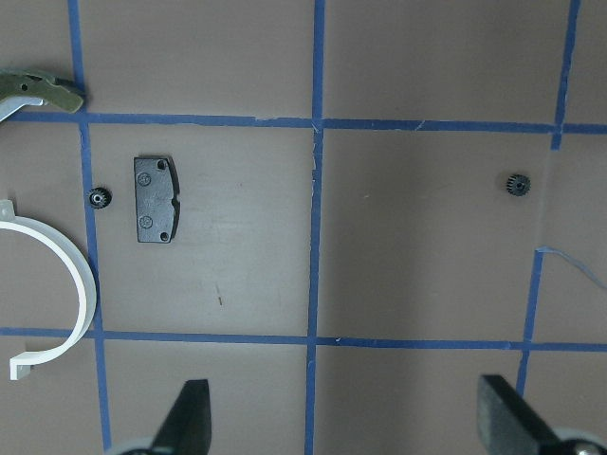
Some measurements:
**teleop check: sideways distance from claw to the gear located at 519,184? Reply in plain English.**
The left/right displacement of the gear located at 519,184 relative to the tool tip is 205 millimetres right.

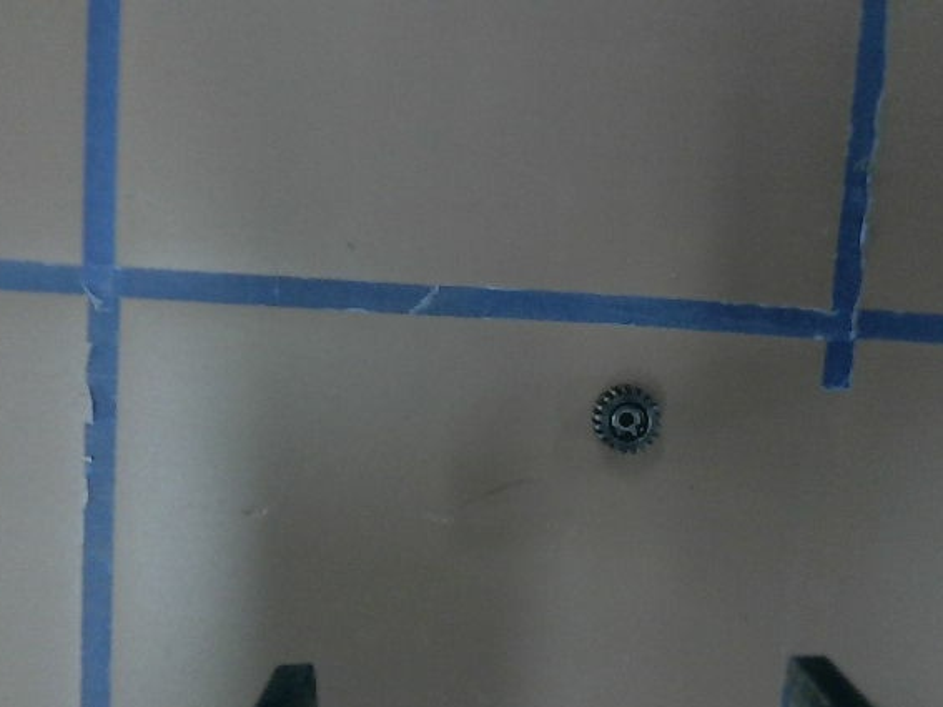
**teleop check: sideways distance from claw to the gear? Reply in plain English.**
The left/right displacement of the gear relative to the tool tip is 34 millimetres right.

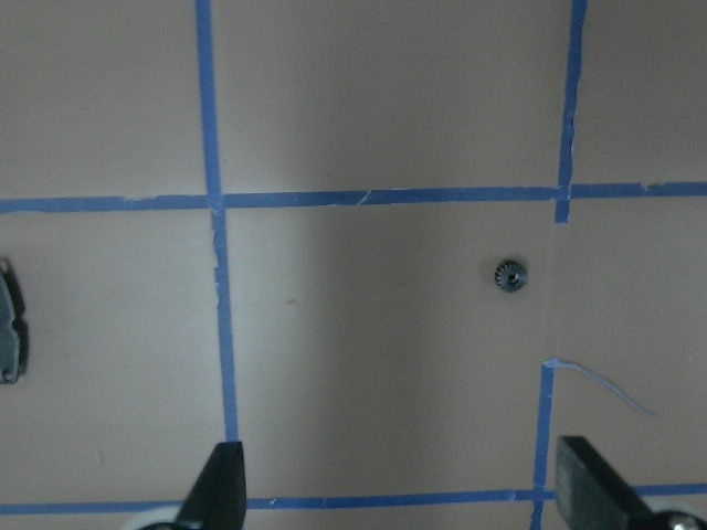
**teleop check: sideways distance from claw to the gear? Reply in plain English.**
The left/right displacement of the gear relative to the tool tip is 97 millimetres right.

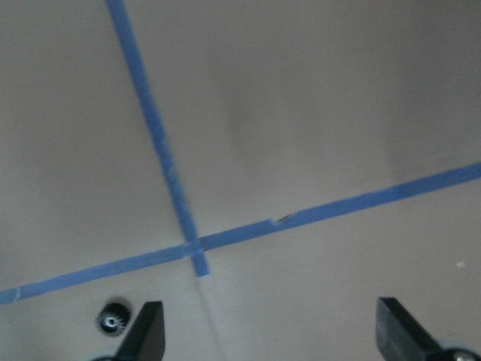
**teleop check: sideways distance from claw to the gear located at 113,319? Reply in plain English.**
The left/right displacement of the gear located at 113,319 relative to the tool tip is 104 millimetres left.

